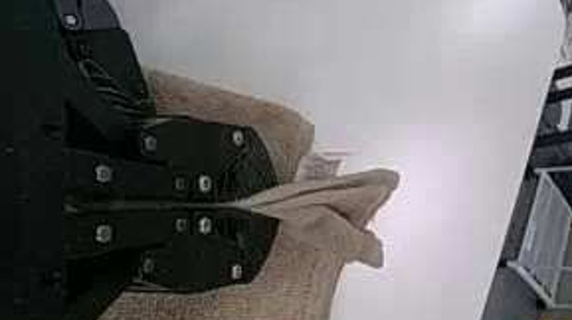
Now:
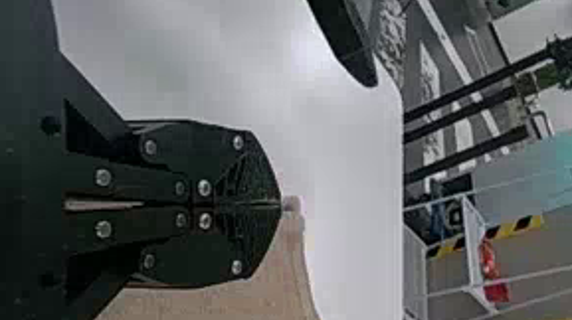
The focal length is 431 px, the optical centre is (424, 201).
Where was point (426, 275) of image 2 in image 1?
[566, 245]
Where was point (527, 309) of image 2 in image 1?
out of view
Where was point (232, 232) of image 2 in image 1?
on the gripper
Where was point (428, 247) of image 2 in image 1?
out of view
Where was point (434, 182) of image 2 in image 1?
out of view
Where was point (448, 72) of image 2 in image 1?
out of view
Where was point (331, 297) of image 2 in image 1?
[387, 255]
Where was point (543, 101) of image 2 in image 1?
out of view
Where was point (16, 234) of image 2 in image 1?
on the gripper
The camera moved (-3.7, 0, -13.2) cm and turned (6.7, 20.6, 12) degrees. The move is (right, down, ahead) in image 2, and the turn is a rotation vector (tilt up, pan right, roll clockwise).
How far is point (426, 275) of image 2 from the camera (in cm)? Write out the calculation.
Match in image 1: (566, 245)
Lens distortion: small
Corrected for the turn = (566, 245) rotated by (-6.7, -20.6, -12) degrees = (419, 280)
Disparity in x = 419 - 426 = -7 px, too small to triangulate
Estimated depth ≈ 246.3 cm
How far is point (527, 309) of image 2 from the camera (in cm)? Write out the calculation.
Match in image 1: out of view, so can't triangulate
Estimated depth ≈ 205.7 cm
